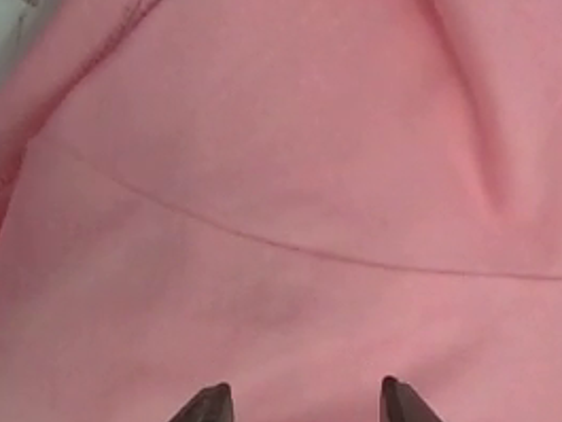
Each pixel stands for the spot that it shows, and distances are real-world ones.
<question>distance pixel (281, 325) and pixel (404, 90)
Tell me briefly.</question>
<answer>Somewhere around 73 millimeters.</answer>
<question>which of pixel (73, 325) and pixel (342, 172) does the camera see from farther away
Answer in a sentence.</question>
<answer>That's pixel (342, 172).</answer>
<question>Roughly how far is pixel (361, 77) from pixel (384, 285) in the actual scene? Tell me briefly.</question>
<answer>Somewhere around 58 millimeters.</answer>
<question>Depth to pixel (404, 90), please. Tell me briefly.</question>
<answer>Roughly 233 millimeters.</answer>
<question>Could you estimate how far pixel (149, 187) is from the camera? Answer in a sentence.</question>
<answer>That's 204 millimeters.</answer>
<question>Estimate how far pixel (342, 172) lies from pixel (149, 187) in the physical scene. Tell me briefly.</question>
<answer>Approximately 54 millimeters.</answer>
<question>Let me know the depth of pixel (361, 77). Answer in a sentence.</question>
<answer>That's 227 millimeters.</answer>
